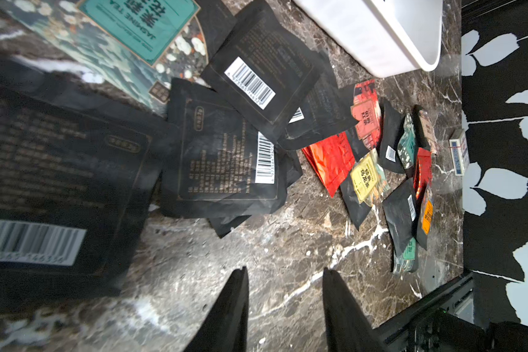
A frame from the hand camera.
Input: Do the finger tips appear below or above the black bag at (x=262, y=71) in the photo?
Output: below
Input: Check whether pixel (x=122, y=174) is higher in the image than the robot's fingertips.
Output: yes
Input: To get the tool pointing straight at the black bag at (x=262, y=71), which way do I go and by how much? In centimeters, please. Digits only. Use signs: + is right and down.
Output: -2.1, -7.4
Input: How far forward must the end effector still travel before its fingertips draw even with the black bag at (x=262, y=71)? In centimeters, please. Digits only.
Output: 10.4
